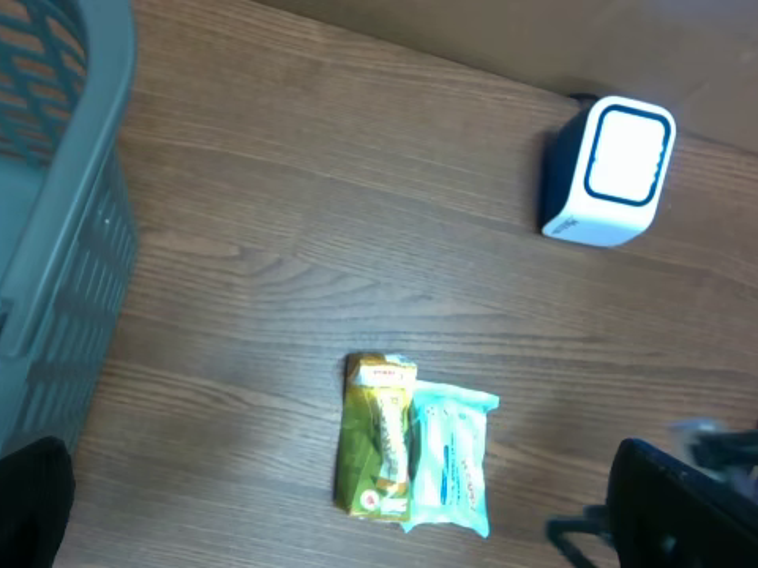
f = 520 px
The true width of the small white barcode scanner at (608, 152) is 10.9 cm.
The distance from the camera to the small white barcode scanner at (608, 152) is 46.5 cm.
